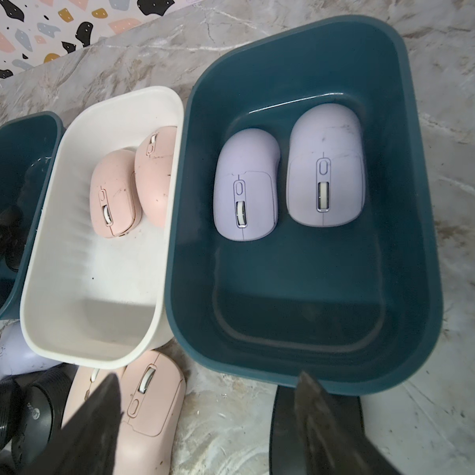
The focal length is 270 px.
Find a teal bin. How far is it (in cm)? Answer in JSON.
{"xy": [321, 301], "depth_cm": 21.0}
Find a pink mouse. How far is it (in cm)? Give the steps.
Position in the image: (115, 205)
Edge pixels: (108, 154), (119, 235)
Apparent size = √((119 - 108)² + (235 - 154)²) = 82 px
Physical size ≈ 9.1 cm
Distance from the camera = focal length · physical size / apparent size = 270 · 9.1 / 82 = 30.0 cm
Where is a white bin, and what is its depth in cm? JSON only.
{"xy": [92, 310], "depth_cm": 30.1}
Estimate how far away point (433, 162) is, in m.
0.21
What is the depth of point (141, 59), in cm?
39.0
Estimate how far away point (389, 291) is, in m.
0.19
